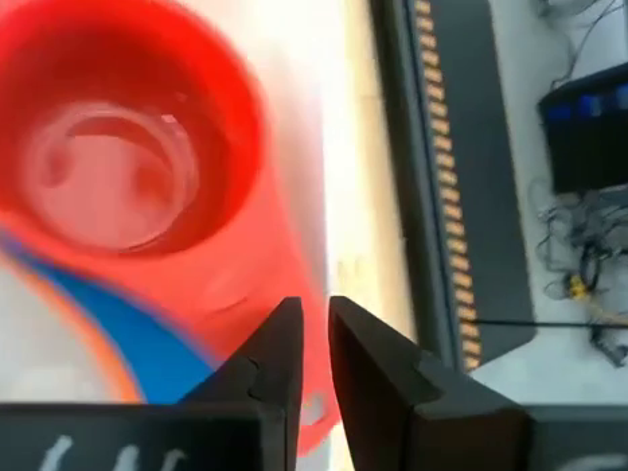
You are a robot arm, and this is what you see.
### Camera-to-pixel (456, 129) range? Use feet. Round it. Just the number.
6

